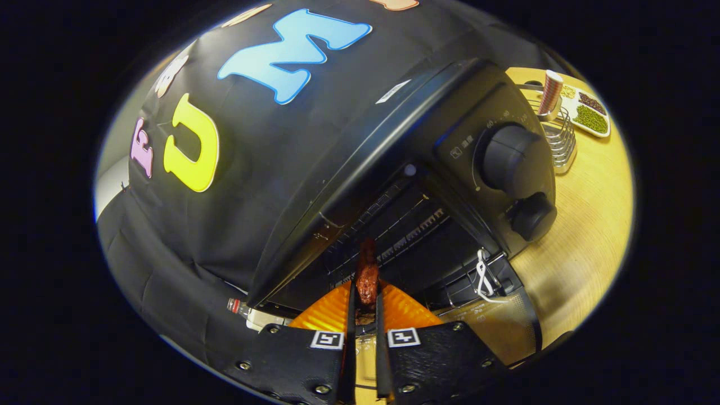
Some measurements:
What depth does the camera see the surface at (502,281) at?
Approximately 11.6 cm
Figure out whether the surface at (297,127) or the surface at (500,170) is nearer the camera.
The surface at (500,170)
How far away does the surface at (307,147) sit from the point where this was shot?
Approximately 37.9 cm
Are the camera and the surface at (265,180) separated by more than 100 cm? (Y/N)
N
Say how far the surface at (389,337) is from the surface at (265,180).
Approximately 47.3 cm
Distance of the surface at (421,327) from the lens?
Approximately 7.2 cm
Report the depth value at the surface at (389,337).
Approximately 6.1 cm
